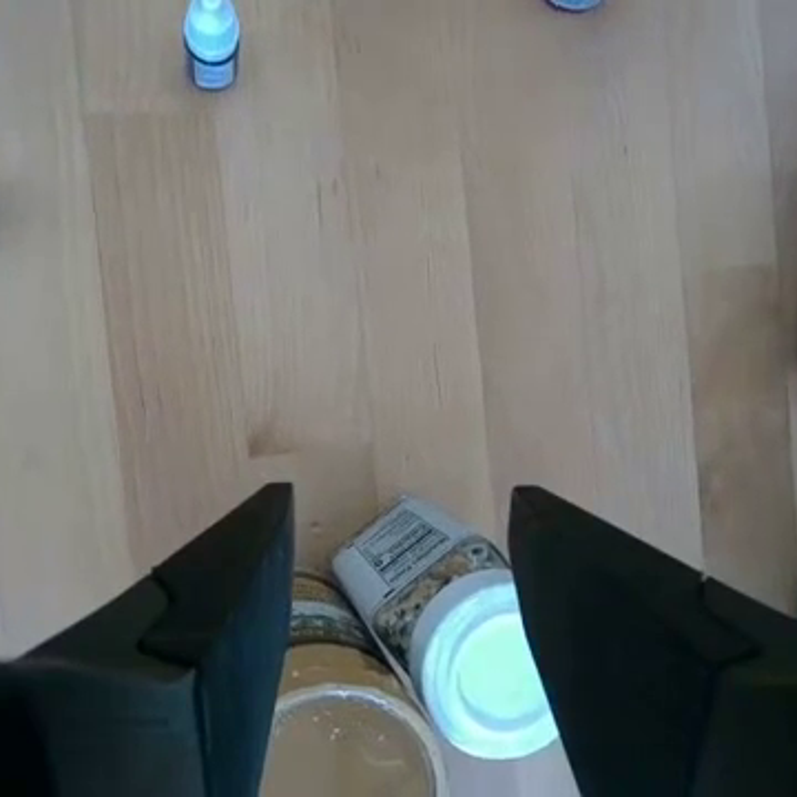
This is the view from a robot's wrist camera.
Imagine a barrier running down the right edge of the frame. Which would be nearer to it sideways, the white-lidded jar at pixel (421, 567) or the blue-capped bottle at pixel (215, 80)?
The white-lidded jar
Cutting a strip off one side of this photo to lose the white-lidded jar at pixel (421, 567) but keep the blue-capped bottle at pixel (215, 80), which side should I cut, right or left?
Right
If you swept your eyes up from the bottom edge of the picture, which of the blue-capped bottle at pixel (215, 80) or the white-lidded jar at pixel (421, 567) would you come to first?
The white-lidded jar
